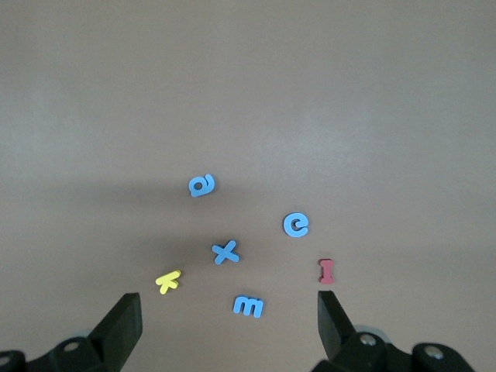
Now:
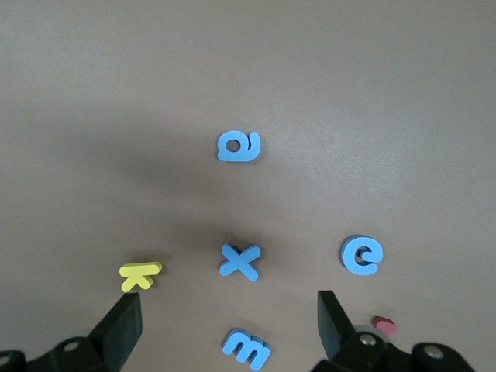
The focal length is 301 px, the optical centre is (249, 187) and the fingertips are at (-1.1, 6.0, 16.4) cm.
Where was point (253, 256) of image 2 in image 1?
[231, 246]
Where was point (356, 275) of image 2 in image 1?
[296, 237]
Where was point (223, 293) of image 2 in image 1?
[222, 275]
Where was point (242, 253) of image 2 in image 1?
[225, 247]
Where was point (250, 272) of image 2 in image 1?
[233, 257]
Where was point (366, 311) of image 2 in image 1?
[312, 258]
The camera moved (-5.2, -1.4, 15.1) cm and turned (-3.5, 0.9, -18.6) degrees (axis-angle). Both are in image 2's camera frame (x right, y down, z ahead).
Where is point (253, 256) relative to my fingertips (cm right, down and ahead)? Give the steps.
Same point in image 1: (231, 246)
Lens distortion: small
Without the rotation = (231, 246) rotated by (3.5, -0.9, 18.6) degrees = (212, 218)
Shift in x = 212 - 253 = -41 px
Pixels from centre = 212 - 249 = -37 px
Depth = (focal length × move right - pixels from centre × move ahead) / shift = (301 × (-5.2) - (-37) × 15.1) / (-41) = (-1565.2 - (-558.7)) / (-41) = -1006.5 / (-41) = 24.5 cm
Right of the camera = (x - centre x) × depth / focal length = (253 - 249) × 24.5 / 301 = 0.3 cm
Down from the camera = (y - centre y) × depth / focal length = (256 - 187) × 24.5 / 301 = 5.6 cm
Offset = (right, down, depth) - fingertips = (0.3, 5.6, 24.5) - (-1.1, 6.0, 16.4) = (1.4, -0.4, 8.1) cm
Is that point where the fingertips would close? no
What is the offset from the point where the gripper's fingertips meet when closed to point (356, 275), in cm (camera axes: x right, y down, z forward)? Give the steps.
Same point in image 1: (296, 237)
Lens distortion: small
Without the rotation = (296, 237) rotated by (3.5, -0.9, 18.6) degrees = (276, 230)
Shift in x = 276 - 356 = -80 px
Pixels from centre = 276 - 249 = 27 px
Depth = (focal length × move right - pixels from centre × move ahead) / shift = (301 × (-5.2) - 27 × 15.1) / (-80) = (-1565.2 - 407.7) / (-80) = -1972.9 / (-80) = 24.7 cm
Right of the camera = (x - centre x) × depth / focal length = (356 - 249) × 24.7 / 301 = 8.8 cm
Down from the camera = (y - centre y) × depth / focal length = (275 - 187) × 24.7 / 301 = 7.2 cm
Offset = (right, down, depth) - fingertips = (8.8, 7.2, 24.7) - (-1.1, 6.0, 16.4) = (9.9, 1.2, 8.3) cm
Is that point where the fingertips would close? no
